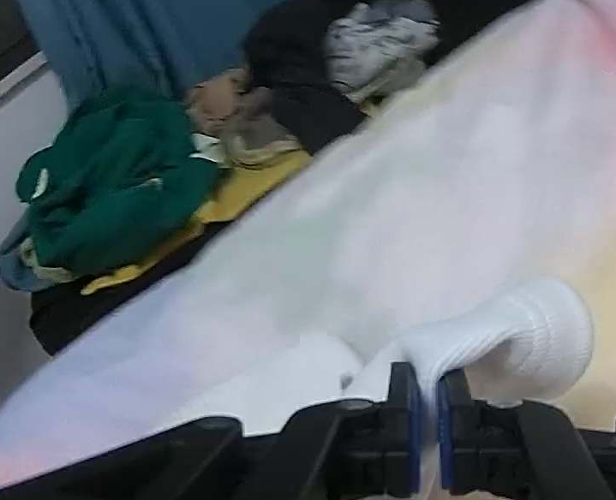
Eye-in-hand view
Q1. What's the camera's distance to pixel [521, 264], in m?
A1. 0.297

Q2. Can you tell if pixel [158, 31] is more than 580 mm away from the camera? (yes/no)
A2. Yes

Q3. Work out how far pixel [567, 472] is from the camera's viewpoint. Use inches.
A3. 2.8

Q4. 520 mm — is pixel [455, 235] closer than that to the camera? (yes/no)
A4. Yes

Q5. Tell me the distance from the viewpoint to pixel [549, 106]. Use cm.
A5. 38.5

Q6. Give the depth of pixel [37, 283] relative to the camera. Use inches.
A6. 48.9

